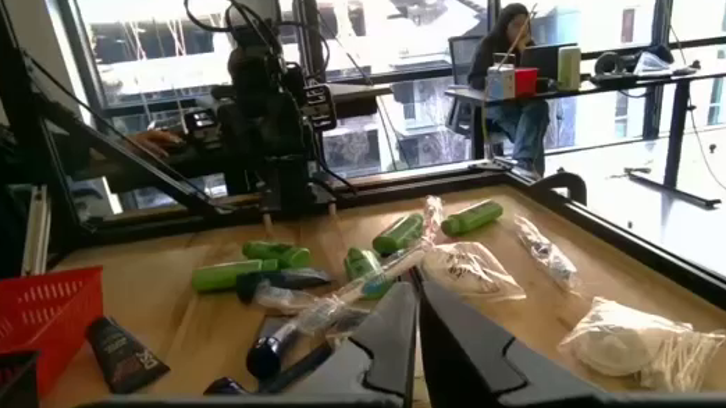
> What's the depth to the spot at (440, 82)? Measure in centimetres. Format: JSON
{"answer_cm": 363.2}
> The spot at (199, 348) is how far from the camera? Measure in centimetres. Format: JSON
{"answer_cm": 42.3}
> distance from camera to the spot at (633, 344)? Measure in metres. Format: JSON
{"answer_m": 0.322}
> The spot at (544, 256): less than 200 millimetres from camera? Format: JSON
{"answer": false}
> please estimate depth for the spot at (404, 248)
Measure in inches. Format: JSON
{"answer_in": 22.2}
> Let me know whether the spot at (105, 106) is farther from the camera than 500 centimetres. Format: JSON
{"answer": false}
